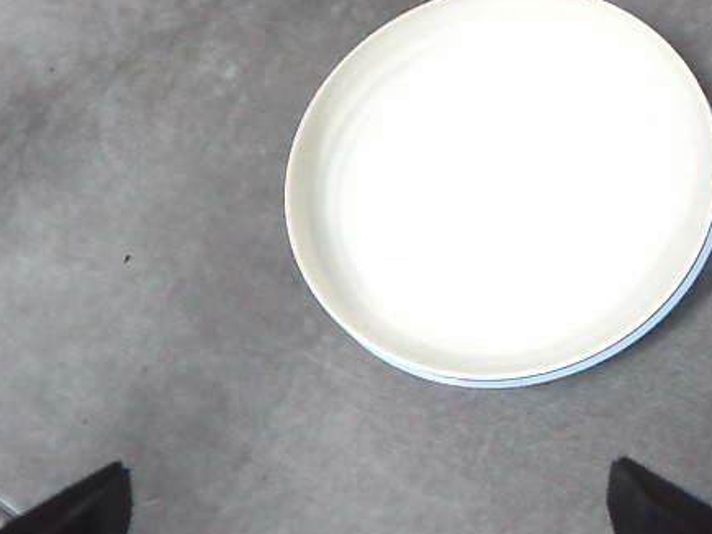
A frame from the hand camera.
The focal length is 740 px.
<question>To look directly at the white plate located at [504, 181], should a person sharing the camera's viewpoint turn right or left?</question>
<answer>Right</answer>
<question>Turning the image 90 degrees clockwise, in which half would the white plate located at [504, 181] land, bottom or top?</question>
<answer>Bottom</answer>
